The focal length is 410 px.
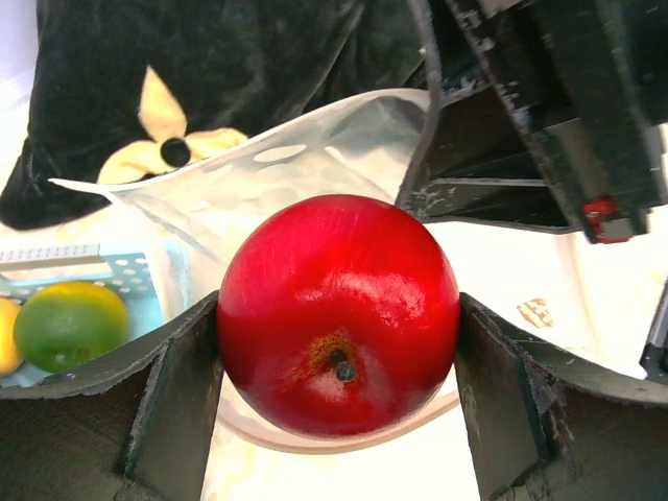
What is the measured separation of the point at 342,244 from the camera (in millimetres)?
110

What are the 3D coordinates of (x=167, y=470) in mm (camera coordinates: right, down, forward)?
(-39, 50, 92)

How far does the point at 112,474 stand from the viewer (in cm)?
7.2

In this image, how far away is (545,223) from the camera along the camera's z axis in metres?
0.142

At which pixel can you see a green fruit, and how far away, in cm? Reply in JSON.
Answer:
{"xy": [68, 324], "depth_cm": 29.4}

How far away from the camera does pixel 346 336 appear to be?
107mm

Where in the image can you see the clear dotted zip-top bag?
(271, 177)

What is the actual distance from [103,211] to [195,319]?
1.203ft

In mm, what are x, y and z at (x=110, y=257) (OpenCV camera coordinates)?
(-175, 5, 309)

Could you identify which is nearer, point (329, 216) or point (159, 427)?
point (159, 427)

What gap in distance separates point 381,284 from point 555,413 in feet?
0.160

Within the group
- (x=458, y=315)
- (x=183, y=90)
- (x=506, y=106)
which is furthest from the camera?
(x=183, y=90)

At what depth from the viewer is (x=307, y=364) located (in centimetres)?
10.8

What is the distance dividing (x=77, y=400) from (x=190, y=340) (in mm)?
45

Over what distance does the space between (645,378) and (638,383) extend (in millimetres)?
403

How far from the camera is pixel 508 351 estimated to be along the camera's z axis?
0.303 feet

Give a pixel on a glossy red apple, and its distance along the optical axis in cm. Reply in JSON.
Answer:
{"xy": [339, 313], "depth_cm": 10.5}

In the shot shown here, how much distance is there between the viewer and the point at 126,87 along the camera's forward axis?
0.355 m

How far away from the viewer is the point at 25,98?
0.480 metres

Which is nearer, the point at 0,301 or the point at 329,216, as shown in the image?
the point at 329,216
